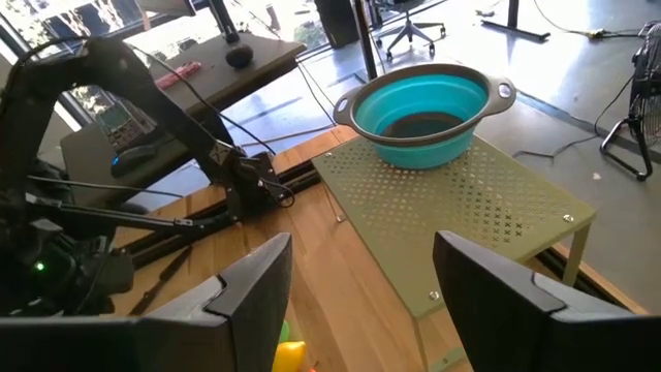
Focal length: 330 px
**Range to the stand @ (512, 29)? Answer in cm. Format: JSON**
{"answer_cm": 300.0}

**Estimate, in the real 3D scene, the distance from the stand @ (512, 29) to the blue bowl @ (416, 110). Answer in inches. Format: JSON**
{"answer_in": 123.3}

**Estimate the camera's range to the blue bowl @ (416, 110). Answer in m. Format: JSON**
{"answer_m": 0.554}

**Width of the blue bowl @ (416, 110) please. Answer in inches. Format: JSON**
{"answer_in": 7.8}

